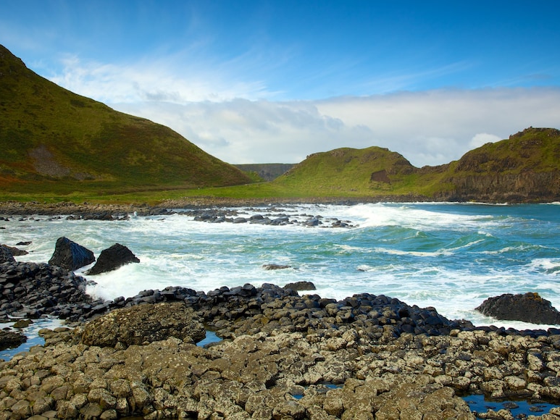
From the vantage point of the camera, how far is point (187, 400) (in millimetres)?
7360

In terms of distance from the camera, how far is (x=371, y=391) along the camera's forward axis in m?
7.21

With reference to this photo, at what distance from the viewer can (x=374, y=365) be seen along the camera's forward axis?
8.37m

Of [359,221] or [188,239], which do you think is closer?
[188,239]

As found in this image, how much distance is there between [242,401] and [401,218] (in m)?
47.7

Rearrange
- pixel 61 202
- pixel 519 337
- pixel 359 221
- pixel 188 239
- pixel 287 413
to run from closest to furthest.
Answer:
pixel 287 413, pixel 519 337, pixel 188 239, pixel 359 221, pixel 61 202

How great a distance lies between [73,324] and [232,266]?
936 cm

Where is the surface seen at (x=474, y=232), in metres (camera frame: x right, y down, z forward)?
(16.05, 1.90, 35.11)

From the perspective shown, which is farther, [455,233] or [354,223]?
[354,223]

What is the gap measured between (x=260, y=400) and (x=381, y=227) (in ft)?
109

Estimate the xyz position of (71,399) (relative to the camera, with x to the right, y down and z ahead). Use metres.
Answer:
(-3.35, 3.07, 7.42)

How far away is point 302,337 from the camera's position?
10.1 metres

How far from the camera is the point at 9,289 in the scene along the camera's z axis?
15484 millimetres

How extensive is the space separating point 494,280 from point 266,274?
9528 mm

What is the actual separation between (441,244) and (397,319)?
740 inches

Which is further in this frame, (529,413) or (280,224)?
(280,224)

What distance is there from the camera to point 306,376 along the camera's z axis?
8.08 metres

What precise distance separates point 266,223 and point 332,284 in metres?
30.2

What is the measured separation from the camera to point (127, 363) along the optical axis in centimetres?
866

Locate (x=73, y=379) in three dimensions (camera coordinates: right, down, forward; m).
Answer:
(-3.59, 2.96, 8.03)

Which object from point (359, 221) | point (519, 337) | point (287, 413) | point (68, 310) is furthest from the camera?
point (359, 221)

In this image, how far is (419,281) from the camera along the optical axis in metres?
17.7

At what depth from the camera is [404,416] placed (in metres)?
6.40
